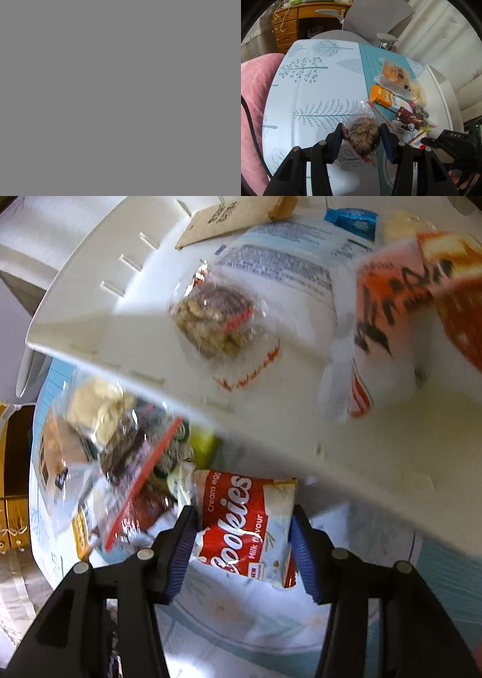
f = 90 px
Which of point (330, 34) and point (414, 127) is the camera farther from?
Point (330, 34).
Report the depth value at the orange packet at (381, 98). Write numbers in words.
Seven inches.
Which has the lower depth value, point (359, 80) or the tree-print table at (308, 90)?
The tree-print table at (308, 90).
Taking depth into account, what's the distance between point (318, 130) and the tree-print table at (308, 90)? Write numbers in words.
Three inches.
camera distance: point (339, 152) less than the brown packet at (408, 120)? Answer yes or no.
Yes.
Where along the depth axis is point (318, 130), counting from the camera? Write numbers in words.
Six inches.
